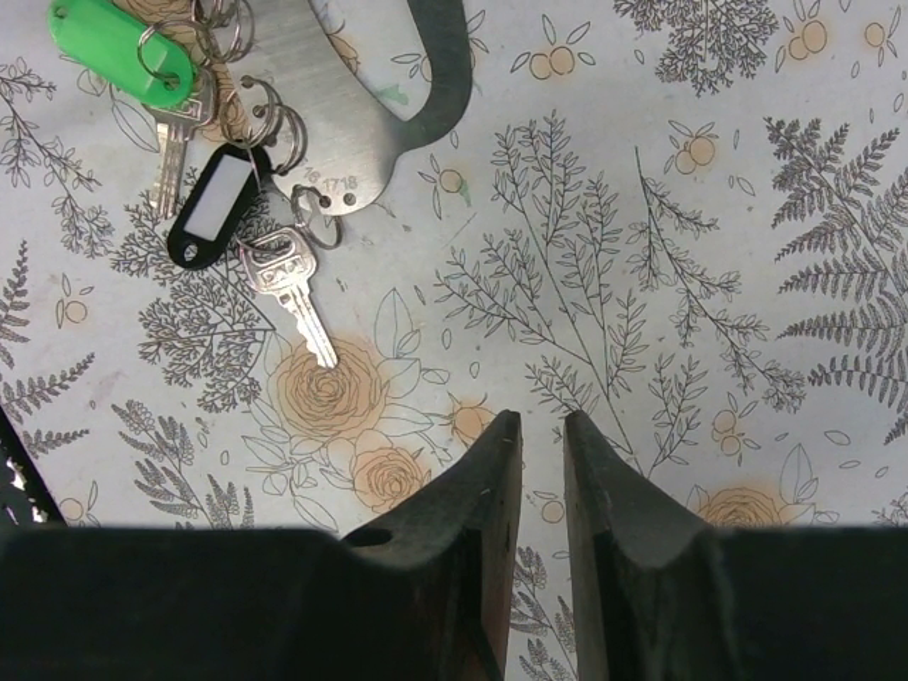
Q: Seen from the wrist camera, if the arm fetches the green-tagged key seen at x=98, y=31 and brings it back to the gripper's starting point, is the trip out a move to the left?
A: Yes
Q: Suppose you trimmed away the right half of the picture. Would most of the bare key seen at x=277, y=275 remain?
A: Yes
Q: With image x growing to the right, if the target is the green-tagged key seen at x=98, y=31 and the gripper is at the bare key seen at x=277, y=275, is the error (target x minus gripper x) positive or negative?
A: Negative
